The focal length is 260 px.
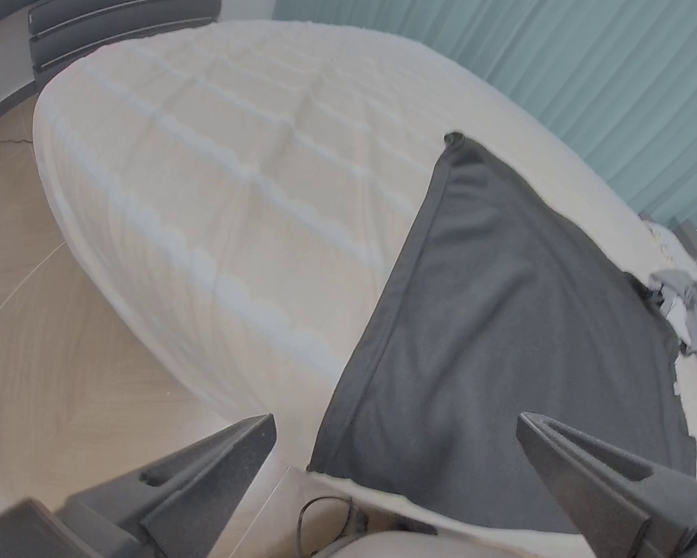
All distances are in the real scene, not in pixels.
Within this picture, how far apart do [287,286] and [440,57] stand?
1.32 m

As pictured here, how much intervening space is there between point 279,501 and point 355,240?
49.0 centimetres

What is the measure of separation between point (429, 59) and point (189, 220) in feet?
3.31

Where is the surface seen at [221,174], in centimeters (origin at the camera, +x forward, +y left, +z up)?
(18.4, 9.6, 7.7)

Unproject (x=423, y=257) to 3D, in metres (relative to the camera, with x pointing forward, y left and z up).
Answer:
(0.190, -0.056, 0.016)

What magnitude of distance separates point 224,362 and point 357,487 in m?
0.11

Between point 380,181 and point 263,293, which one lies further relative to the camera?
point 380,181

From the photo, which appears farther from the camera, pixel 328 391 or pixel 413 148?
pixel 413 148

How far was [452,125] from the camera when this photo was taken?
1.230 ft

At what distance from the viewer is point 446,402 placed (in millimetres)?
137

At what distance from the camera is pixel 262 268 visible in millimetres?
157

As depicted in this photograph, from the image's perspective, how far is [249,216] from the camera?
0.17m

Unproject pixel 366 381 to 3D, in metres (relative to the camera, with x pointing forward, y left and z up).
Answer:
(0.135, -0.008, -0.055)

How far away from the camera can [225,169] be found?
7.38 inches

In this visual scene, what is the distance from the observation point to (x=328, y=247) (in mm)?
176

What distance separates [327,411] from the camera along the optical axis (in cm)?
12.9

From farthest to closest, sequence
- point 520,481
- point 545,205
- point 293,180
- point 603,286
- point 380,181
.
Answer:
point 545,205 > point 603,286 > point 380,181 > point 293,180 > point 520,481

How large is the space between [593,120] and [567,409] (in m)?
1.70

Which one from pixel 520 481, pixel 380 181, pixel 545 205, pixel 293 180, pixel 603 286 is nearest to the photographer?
pixel 520 481

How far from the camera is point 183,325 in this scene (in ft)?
0.51

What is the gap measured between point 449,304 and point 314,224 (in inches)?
4.26

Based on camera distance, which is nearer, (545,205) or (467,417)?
(467,417)

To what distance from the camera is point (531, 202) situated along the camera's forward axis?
30.0 cm
